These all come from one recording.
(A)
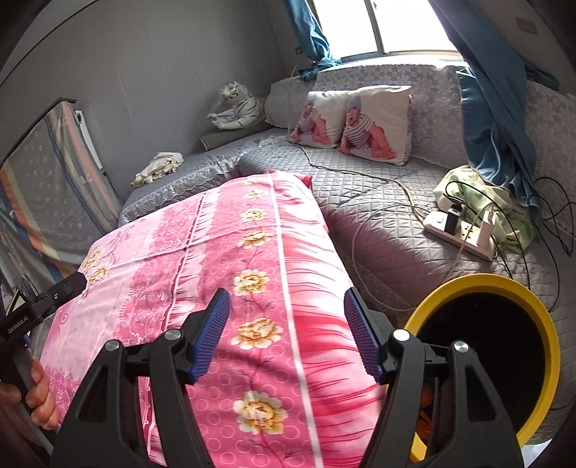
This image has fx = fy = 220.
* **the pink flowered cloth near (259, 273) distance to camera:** 29.4 centimeters
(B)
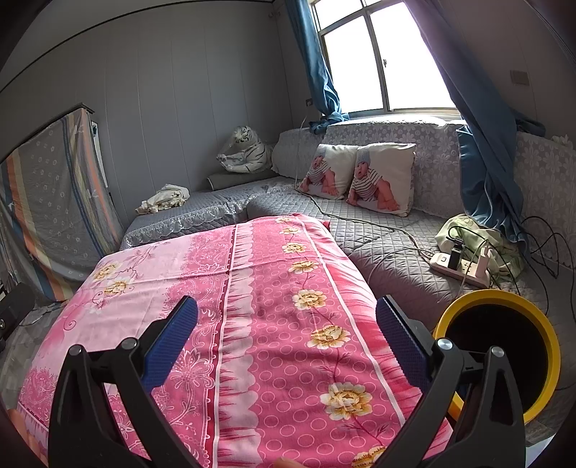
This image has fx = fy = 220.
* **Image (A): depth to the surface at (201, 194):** 58.0 centimeters
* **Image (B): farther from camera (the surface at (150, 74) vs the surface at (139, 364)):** the surface at (150, 74)
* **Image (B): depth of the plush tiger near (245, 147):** 213.0 centimeters
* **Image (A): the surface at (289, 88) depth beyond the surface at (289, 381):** 147.9 centimeters
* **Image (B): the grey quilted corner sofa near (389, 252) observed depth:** 63.6 centimeters
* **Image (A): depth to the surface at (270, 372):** 18.1 centimeters
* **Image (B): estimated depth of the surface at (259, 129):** 235.8 centimeters
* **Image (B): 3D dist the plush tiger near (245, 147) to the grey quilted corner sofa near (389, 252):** 192.0 centimeters
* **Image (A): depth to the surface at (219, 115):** 185.1 centimeters
